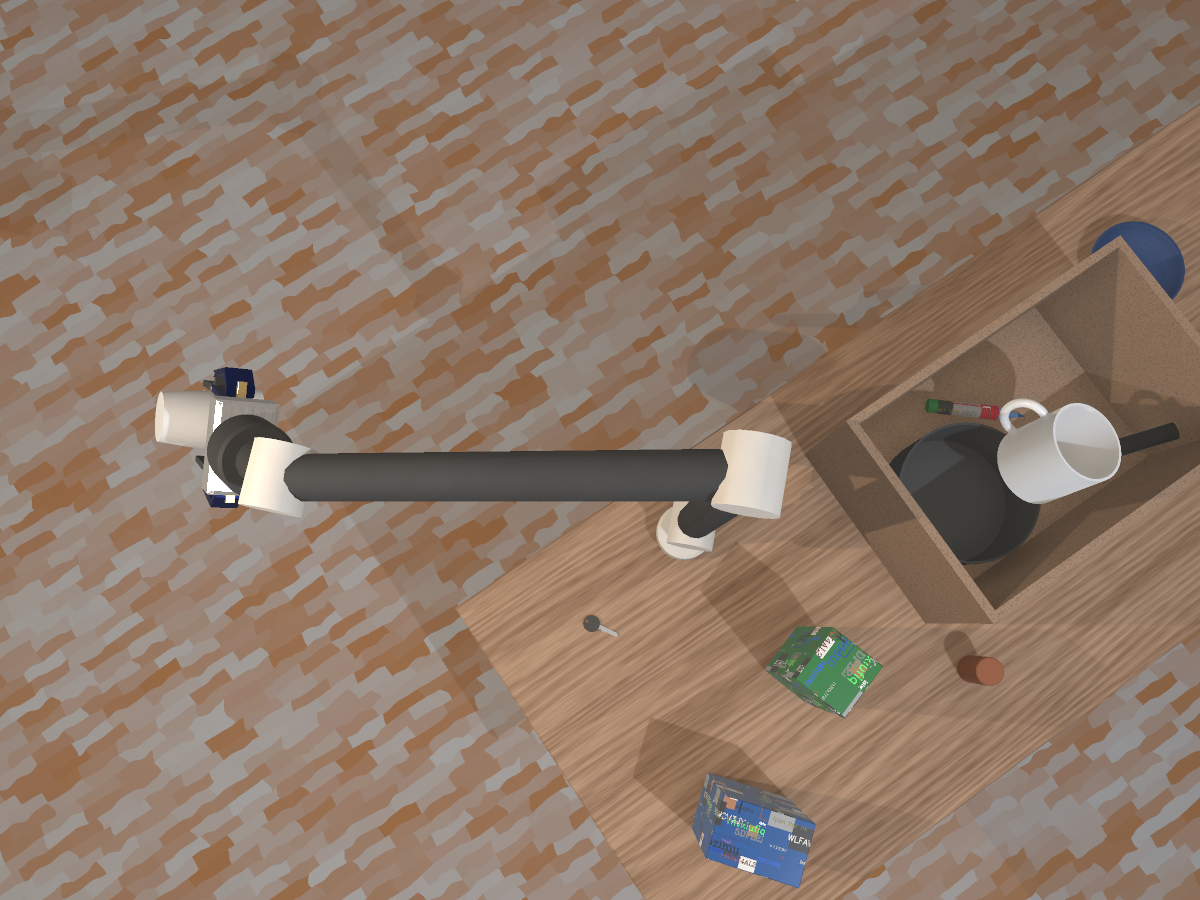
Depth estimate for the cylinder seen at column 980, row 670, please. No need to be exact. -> Approx. 1.2 meters.
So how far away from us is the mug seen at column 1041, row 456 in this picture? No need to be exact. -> Approx. 1.1 meters.
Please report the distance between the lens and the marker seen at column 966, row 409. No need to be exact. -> Approx. 1.3 meters.
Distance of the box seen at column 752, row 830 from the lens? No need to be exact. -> Approx. 1.1 meters.
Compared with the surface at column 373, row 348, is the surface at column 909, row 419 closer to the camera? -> Yes.
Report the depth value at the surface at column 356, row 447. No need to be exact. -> Approx. 2.2 meters.
